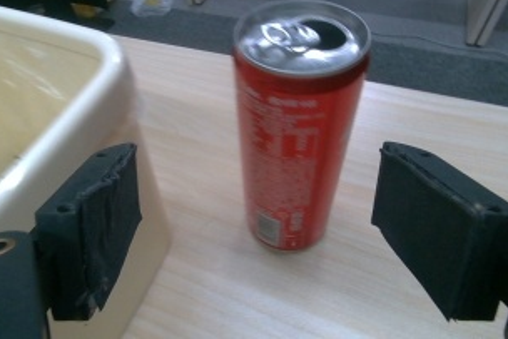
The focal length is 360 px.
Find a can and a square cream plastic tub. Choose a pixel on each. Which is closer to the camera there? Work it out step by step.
Can: at (301, 37), depth ≈ 14.8 cm
Square cream plastic tub: at (35, 72), depth ≈ 19.6 cm
Comparison: 14.8 < 19.6
Closer: can
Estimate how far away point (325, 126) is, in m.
0.150
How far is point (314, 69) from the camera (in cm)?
13.5
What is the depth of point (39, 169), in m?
0.113
